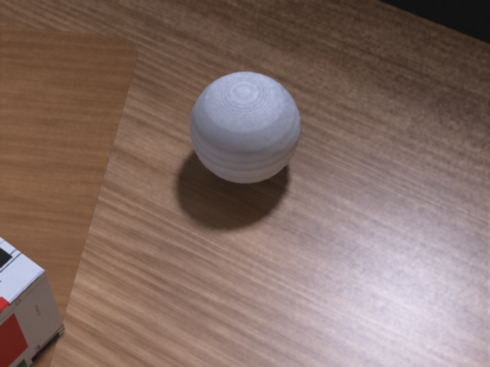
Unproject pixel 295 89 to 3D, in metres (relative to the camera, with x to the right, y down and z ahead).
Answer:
(0.028, -0.053, 0.578)

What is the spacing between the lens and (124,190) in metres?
0.540

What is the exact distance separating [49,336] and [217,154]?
118 mm

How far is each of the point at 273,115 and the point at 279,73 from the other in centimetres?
8.9

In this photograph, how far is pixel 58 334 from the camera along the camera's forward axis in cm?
48.8

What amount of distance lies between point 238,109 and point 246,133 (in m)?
0.012

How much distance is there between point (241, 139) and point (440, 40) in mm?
163

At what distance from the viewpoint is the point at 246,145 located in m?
0.500

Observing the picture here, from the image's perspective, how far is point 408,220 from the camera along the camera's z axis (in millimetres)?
525

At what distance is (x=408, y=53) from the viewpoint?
59.2cm

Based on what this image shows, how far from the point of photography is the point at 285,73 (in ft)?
1.921

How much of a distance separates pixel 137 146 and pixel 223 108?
75 mm

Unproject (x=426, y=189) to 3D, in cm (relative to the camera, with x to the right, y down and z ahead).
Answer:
(9.4, 0.3, 53.6)

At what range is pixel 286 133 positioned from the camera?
1.664 ft

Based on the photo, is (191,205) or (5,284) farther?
(191,205)

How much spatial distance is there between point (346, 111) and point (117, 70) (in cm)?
13.3

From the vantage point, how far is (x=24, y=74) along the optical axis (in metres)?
0.589

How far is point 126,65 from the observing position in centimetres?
59.1

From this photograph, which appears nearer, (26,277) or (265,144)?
(26,277)

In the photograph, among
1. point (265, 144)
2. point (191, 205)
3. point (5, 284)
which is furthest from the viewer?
point (191, 205)

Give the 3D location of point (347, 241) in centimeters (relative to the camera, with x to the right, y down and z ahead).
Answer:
(5.1, 2.9, 51.8)

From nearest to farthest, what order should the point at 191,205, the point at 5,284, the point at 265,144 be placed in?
the point at 5,284, the point at 265,144, the point at 191,205
